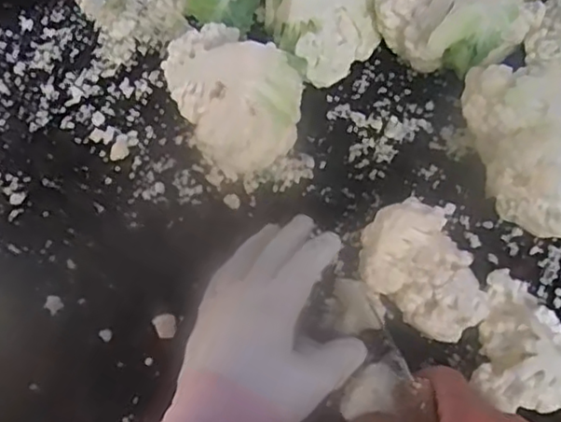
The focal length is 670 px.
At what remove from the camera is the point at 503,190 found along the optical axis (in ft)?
1.460

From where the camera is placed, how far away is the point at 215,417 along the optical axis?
0.360 metres

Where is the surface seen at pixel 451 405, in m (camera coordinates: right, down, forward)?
(0.093, 0.105, 0.362)

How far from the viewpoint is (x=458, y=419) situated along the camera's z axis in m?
0.355

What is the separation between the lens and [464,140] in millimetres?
519

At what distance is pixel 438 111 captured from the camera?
21.39 inches

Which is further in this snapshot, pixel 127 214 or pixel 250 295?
pixel 127 214

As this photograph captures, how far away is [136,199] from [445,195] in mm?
238

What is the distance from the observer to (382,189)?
509 millimetres

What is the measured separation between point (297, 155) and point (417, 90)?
4.72 inches

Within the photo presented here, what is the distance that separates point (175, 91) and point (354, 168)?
0.502 ft

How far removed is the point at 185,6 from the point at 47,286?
0.290 metres

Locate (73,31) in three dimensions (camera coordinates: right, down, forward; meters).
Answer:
(-0.197, -0.170, 0.636)

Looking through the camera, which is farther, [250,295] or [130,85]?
[130,85]

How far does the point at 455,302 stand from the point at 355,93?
8.58 inches

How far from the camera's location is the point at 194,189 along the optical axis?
20.71 inches

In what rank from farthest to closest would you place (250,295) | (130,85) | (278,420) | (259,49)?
(130,85), (259,49), (250,295), (278,420)

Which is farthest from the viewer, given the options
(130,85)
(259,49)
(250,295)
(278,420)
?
(130,85)

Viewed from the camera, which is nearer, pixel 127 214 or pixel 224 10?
pixel 127 214

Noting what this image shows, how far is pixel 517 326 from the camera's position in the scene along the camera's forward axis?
41.7cm

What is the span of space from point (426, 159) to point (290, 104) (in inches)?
4.53

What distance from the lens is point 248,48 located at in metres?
0.488

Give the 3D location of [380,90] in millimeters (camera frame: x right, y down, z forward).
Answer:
(85, -102, 562)
